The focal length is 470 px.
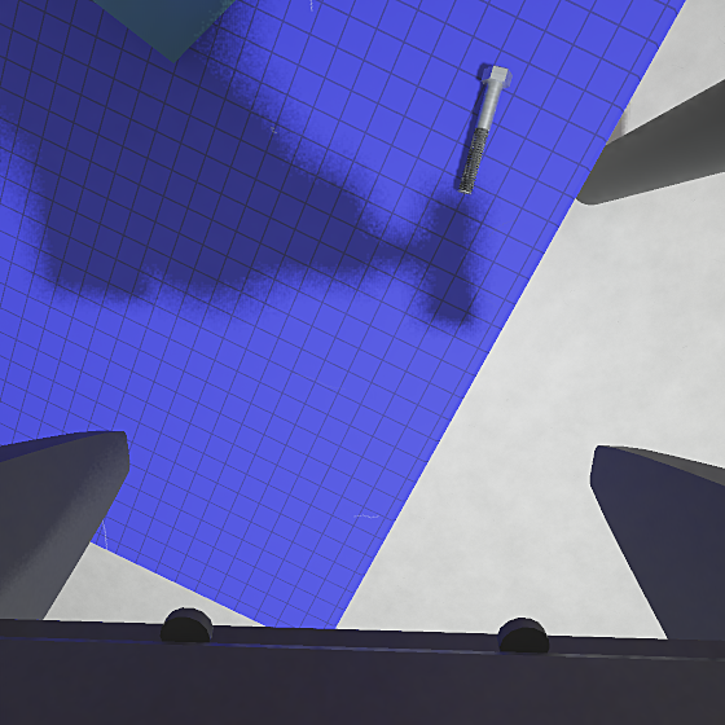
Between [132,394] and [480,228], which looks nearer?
[480,228]

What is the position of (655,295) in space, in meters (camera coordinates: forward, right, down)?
(0.903, 0.563, -0.128)

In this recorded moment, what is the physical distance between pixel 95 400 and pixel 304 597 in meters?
0.121

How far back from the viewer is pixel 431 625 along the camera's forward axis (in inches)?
44.39

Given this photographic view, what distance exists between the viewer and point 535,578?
3.505 ft

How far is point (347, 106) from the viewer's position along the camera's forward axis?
0.514 feet

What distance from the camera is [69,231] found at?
177 millimetres

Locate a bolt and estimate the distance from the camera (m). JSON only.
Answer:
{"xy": [484, 122], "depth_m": 0.147}

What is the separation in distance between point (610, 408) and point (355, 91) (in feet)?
3.188

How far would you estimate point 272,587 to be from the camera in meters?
0.204

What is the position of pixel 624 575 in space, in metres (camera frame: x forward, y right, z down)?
(1.043, 0.582, 0.473)

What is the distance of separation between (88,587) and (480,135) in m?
1.453

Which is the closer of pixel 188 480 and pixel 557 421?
pixel 188 480

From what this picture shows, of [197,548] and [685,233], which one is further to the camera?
[685,233]

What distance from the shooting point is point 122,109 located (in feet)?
0.540

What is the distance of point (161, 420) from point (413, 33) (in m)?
0.167

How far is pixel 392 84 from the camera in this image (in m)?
0.154

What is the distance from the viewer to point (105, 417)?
193mm
